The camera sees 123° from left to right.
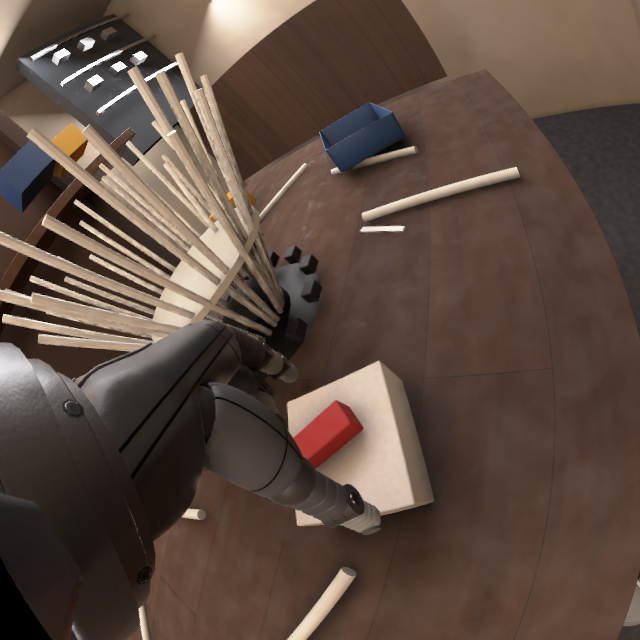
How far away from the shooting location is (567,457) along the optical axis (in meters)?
0.17

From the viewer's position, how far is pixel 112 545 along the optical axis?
0.02 meters

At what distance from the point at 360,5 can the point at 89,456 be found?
68.75 inches

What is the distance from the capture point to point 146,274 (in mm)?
254

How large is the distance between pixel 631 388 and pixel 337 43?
5.735 feet

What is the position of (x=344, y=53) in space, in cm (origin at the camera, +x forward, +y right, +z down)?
(110.4, 12.8, -139.0)

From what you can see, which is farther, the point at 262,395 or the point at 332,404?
the point at 332,404

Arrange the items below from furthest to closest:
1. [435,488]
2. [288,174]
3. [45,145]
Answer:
[288,174]
[435,488]
[45,145]

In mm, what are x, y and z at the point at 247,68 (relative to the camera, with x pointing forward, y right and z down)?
(1247, -419, -1454)

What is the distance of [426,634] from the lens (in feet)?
0.49

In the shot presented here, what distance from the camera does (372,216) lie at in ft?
1.62

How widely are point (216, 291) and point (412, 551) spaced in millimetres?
357

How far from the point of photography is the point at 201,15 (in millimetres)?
1148

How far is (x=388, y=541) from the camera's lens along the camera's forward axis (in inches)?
9.10

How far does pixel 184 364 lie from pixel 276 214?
2.577 feet

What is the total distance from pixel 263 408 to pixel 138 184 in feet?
0.78

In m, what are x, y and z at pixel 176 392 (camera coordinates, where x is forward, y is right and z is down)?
(0.062, -0.033, 0.017)

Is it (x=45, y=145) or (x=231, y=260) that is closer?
(x=45, y=145)

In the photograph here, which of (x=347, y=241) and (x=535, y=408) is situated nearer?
(x=535, y=408)

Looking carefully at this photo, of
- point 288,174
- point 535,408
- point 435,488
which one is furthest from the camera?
point 288,174

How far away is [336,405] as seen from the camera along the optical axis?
256 millimetres

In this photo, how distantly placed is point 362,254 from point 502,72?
1972 millimetres

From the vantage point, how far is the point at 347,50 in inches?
42.73
